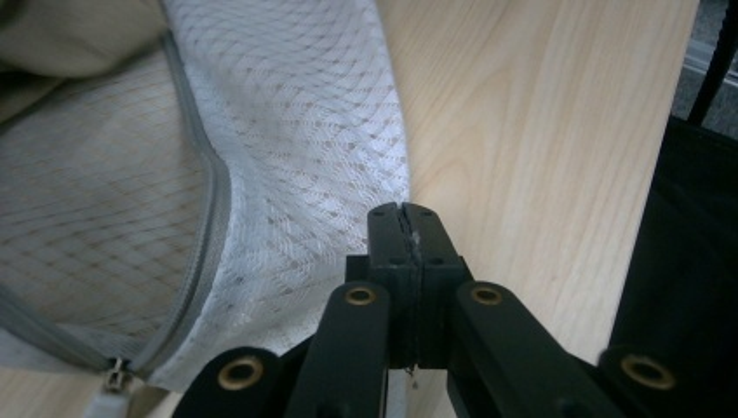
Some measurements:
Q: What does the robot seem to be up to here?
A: It seems to be working with a zippered mesh bag that has some cloth at its opening, perhaps packing or closing it.
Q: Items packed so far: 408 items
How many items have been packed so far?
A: So far, 408 items have been packed.
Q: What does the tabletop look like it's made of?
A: It looks like pale wood or a wood-effect laminate.
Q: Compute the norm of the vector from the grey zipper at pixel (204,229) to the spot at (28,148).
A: 8.7 cm
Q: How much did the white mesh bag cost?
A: Can't tell from the photo.
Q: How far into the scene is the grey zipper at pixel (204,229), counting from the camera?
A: 10.6 cm
